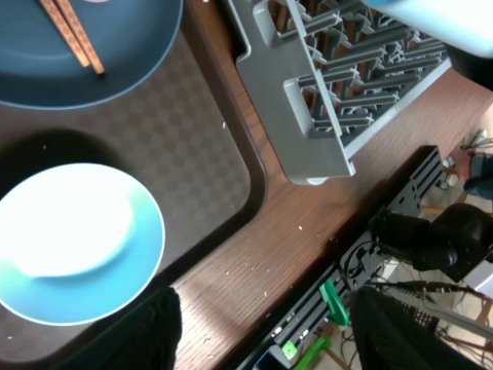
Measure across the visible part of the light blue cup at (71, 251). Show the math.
Real span ≈ 11.8 cm
Endpoints: (71, 164), (71, 324)
Span in pixels = 324 - 164 = 160 px
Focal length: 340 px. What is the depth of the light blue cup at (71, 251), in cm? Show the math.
Depth = focal length × real span / span in pixels = 340 × 11.8 / 160 = 25.1 cm
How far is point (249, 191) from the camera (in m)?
0.38
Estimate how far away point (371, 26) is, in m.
0.45
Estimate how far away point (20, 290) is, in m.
0.24
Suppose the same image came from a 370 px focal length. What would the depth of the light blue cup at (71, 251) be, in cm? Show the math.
Depth = focal length × real span / span in pixels = 370 × 11.8 / 160 = 27.3 cm
